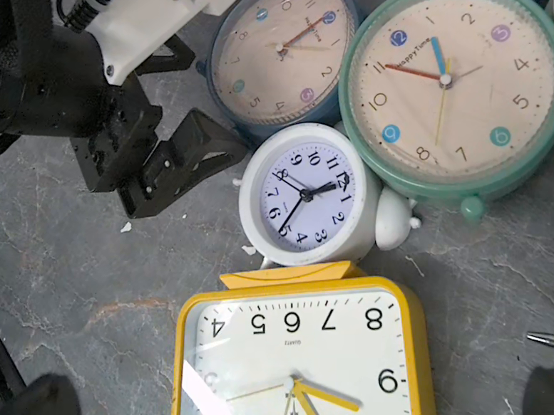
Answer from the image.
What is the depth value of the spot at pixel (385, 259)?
307 mm
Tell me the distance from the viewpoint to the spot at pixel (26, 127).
240 mm
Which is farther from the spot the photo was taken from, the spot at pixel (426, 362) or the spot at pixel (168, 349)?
the spot at pixel (168, 349)
